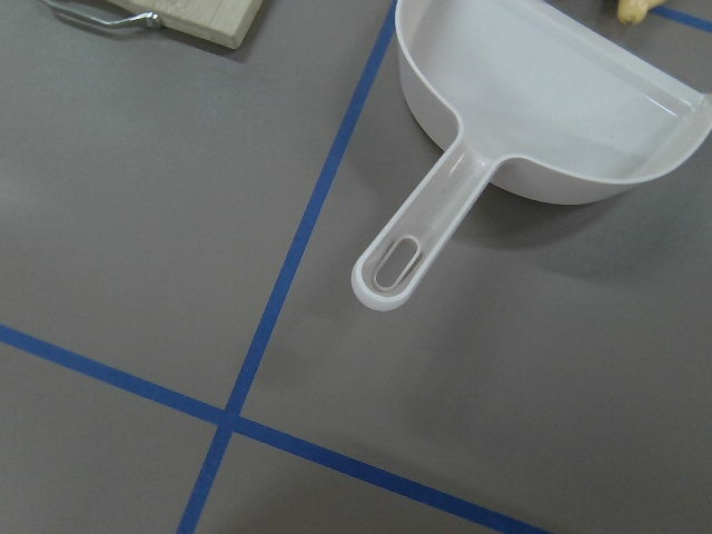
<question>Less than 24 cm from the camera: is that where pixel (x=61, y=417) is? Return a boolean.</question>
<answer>false</answer>
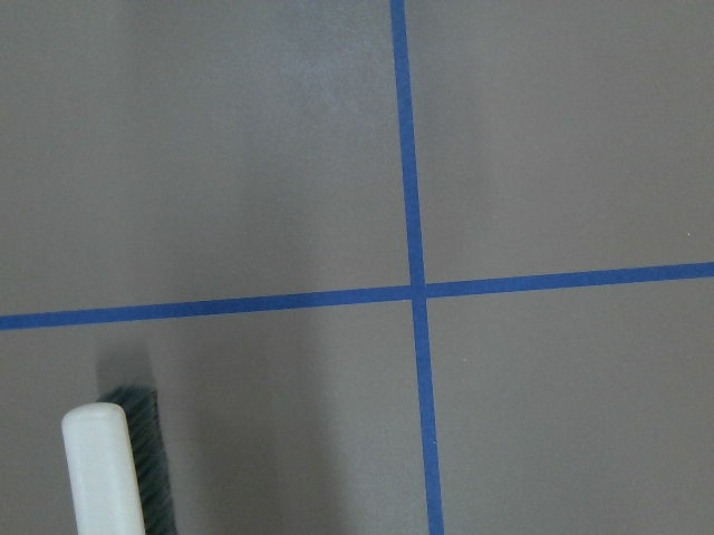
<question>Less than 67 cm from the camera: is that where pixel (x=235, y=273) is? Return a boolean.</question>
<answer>true</answer>
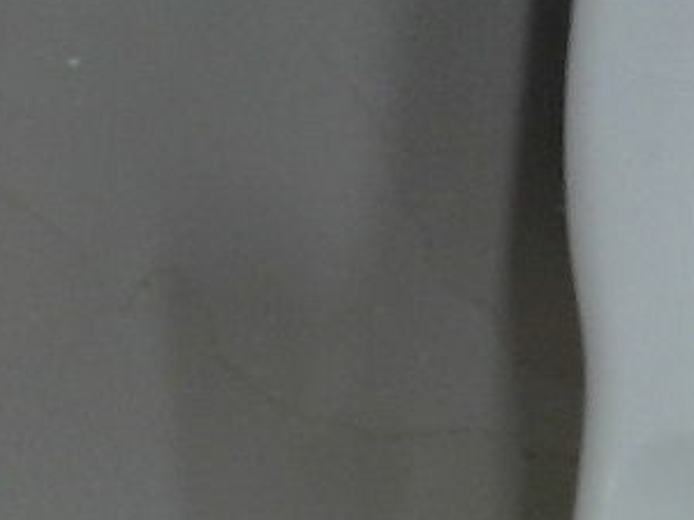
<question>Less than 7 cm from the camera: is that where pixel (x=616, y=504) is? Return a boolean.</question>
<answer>false</answer>
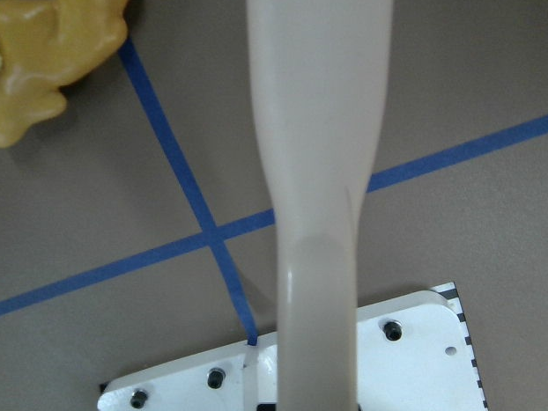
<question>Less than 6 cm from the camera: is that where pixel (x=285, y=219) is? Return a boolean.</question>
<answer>false</answer>
